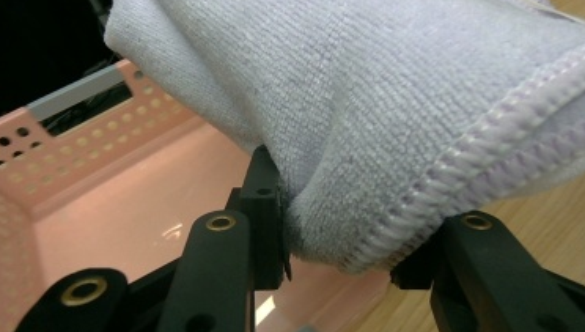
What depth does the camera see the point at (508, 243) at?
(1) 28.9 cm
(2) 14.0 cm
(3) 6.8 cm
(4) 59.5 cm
3
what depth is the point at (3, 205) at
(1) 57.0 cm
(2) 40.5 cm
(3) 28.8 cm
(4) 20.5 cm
3
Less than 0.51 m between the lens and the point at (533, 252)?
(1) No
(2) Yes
2
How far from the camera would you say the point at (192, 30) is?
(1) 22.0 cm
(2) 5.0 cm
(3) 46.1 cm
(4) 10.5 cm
4
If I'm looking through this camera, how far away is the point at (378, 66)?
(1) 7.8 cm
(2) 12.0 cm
1
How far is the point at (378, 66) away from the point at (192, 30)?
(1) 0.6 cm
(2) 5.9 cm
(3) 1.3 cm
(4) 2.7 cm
2
